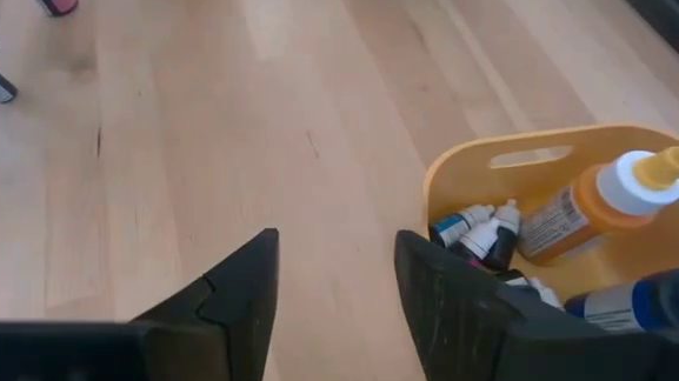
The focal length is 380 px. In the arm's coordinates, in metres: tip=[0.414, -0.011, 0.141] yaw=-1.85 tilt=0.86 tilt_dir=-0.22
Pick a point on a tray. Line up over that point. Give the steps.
Tray: pixel (479, 166)
Where the gripper would land: (335, 330)
Error right in the image ≈ 0.085 m
Error up in the image ≈ 0.078 m
Image right, in the arm's axes = (cos(yaw), sin(yaw)) = (cos(-1.85), sin(-1.85)) = (-0.276, -0.961)
Image up, in the arm's axes = (-sin(yaw), cos(yaw)) = (0.961, -0.276)
Move = error right · image right + error up · image up = 0.085 · (-0.276, -0.961) + 0.078 · (0.961, -0.276) = (0.051, -0.103) m
Goal = tip + move = (0.414, -0.011) + (0.051, -0.103) = (0.465, -0.114) m
Length of the move = √(0.051² + (-0.103)²) = 0.115 m
Lined up before the move (within 0.02 m)? 0.115 ≥ 0.02, so no
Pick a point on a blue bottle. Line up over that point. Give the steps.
Blue bottle: pixel (632, 302)
Where the gripper would land: (335, 330)
Error right in the image ≈ 0.142 m
Error up in the image ≈ 0.003 m
Image right, in the arm's axes = (cos(yaw), sin(yaw)) = (cos(-1.85), sin(-1.85)) = (-0.276, -0.961)
Image up, in the arm's axes = (-sin(yaw), cos(yaw)) = (0.961, -0.276)
Move = error right · image right + error up · image up = 0.142 · (-0.276, -0.961) + 0.003 · (0.961, -0.276) = (-0.036, -0.137) m
Goal = tip + move = (0.414, -0.011) + (-0.036, -0.137) = (0.378, -0.148) m
Length of the move = √((-0.036)² + (-0.137)²) = 0.142 m
Lined up before the move (within 0.02 m)? 0.142 ≥ 0.02, so no
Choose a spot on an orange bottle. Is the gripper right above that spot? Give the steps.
Orange bottle: pixel (585, 208)
Where the gripper would land: (335, 330)
Error right in the image ≈ 0.126 m
Error up in the image ≈ 0.046 m
Image right, in the arm's axes = (cos(yaw), sin(yaw)) = (cos(-1.85), sin(-1.85)) = (-0.276, -0.961)
Image up, in the arm's axes = (-sin(yaw), cos(yaw)) = (0.961, -0.276)
Move = error right · image right + error up · image up = 0.126 · (-0.276, -0.961) + 0.046 · (0.961, -0.276) = (0.009, -0.134) m
Goal = tip + move = (0.414, -0.011) + (0.009, -0.134) = (0.423, -0.145) m
Length of the move = √(0.009² + (-0.134)²) = 0.134 m
Lined up (within 0.02 m)? 0.134 ≥ 0.02, so no
